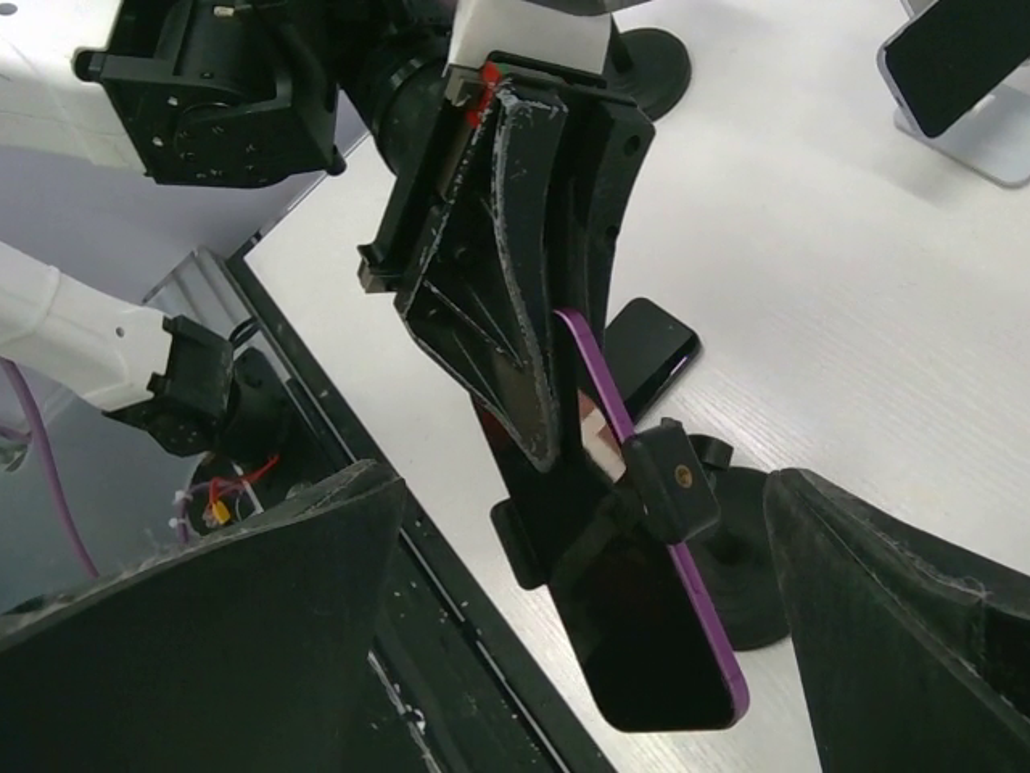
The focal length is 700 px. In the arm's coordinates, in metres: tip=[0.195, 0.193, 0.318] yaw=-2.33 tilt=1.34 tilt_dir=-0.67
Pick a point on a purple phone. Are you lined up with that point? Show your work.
Purple phone: pixel (630, 595)
Spot straight below the gripper: (668, 539)
Error right in the picture ≈ -0.019 m
Error up in the picture ≈ -0.012 m
Picture right, in the arm's axes = (cos(yaw), sin(yaw)) = (cos(-2.33), sin(-2.33)) = (-0.688, -0.725)
Picture up, in the arm's axes = (-sin(yaw), cos(yaw)) = (0.725, -0.688)
Move = error right × picture right + error up × picture up = -0.019 × (-0.688, -0.725) + (-0.012) × (0.725, -0.688) = (0.004, 0.022) m
New position = tip + move = (0.195, 0.193) + (0.004, 0.022) = (0.199, 0.215) m
Length of the move = √(0.004² + 0.022²) = 0.022 m
Lined up (within 0.02 m)? 0.022 ≥ 0.02, so no
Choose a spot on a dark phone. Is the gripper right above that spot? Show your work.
Dark phone: pixel (652, 345)
Spot straight below the gripper: (668, 539)
Error right in the picture ≈ -0.066 m
Error up in the picture ≈ 0.198 m
Picture right, in the arm's axes = (cos(yaw), sin(yaw)) = (cos(-2.33), sin(-2.33)) = (-0.688, -0.725)
Picture up, in the arm's axes = (-sin(yaw), cos(yaw)) = (0.725, -0.688)
Move = error right × picture right + error up × picture up = -0.066 × (-0.688, -0.725) + 0.198 × (0.725, -0.688) = (0.189, -0.088) m
New position = tip + move = (0.195, 0.193) + (0.189, -0.088) = (0.384, 0.105) m
Length of the move = √(0.189² + (-0.088)²) = 0.208 m
Lined up (within 0.02 m)? 0.208 ≥ 0.02, so no
